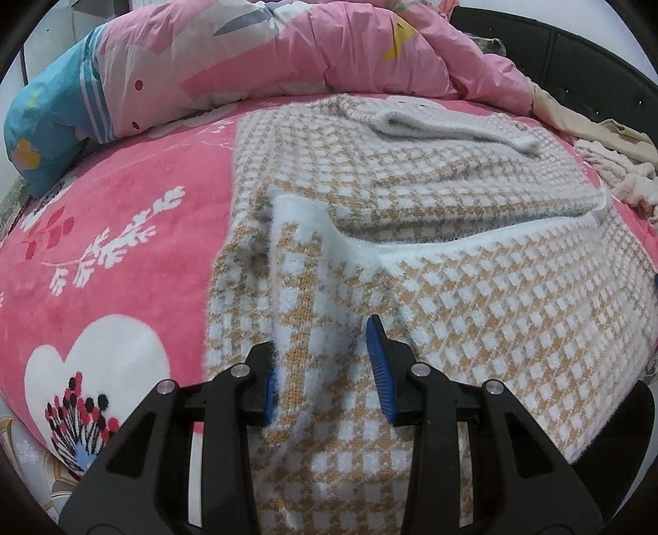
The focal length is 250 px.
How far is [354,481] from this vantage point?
75 mm

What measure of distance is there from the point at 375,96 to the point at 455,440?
0.483 meters

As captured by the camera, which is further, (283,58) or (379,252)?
(283,58)

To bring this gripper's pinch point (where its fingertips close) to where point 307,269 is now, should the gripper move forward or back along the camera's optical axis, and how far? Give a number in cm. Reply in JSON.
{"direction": "back", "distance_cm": 3.4}

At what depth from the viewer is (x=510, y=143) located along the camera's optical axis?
0.210m

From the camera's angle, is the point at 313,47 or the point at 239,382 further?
the point at 313,47

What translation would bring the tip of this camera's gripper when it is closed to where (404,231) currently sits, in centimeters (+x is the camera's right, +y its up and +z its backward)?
(4.4, 5.4, -1.6)

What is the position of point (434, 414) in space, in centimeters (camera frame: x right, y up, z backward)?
(2.9, -4.2, -5.8)

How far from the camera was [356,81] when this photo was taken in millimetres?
381

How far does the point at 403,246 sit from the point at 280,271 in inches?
3.06

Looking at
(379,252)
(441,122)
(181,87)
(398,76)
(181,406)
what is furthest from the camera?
(398,76)

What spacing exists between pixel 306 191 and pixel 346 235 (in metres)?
0.034

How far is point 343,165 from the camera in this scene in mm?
163

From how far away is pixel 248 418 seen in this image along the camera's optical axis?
65 mm

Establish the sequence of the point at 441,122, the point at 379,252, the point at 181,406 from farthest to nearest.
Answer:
1. the point at 441,122
2. the point at 379,252
3. the point at 181,406

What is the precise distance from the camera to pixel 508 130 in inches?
9.59

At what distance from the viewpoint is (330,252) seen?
0.362 ft

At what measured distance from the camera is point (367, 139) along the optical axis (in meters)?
0.194

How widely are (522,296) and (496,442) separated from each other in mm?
95

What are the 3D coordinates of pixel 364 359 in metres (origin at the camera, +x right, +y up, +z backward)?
(0.015, -0.043, -0.108)

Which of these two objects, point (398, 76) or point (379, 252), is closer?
point (379, 252)

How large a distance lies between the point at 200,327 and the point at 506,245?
7.45 inches

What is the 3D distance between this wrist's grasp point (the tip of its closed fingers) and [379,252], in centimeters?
5.0

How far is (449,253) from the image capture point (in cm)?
13.4

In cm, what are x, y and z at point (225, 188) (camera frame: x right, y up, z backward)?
(-9.2, 6.7, -20.3)

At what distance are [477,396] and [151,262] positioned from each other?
20.9 centimetres

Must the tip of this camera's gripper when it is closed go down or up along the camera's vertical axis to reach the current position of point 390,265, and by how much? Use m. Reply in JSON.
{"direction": "up", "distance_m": 0.034}
